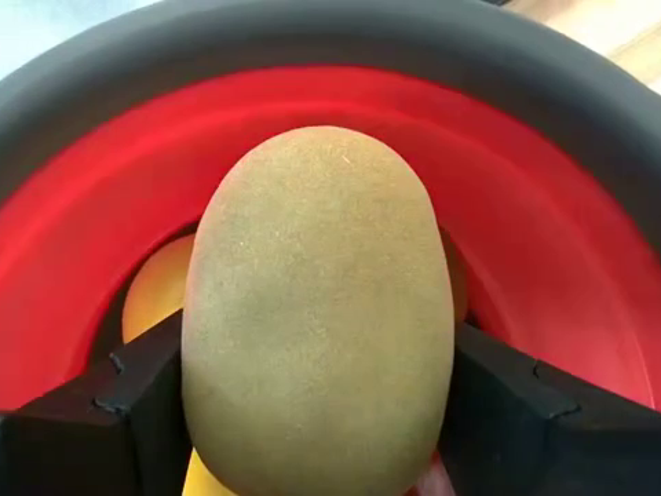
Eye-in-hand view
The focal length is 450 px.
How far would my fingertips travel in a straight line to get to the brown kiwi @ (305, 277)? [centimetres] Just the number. 4.5
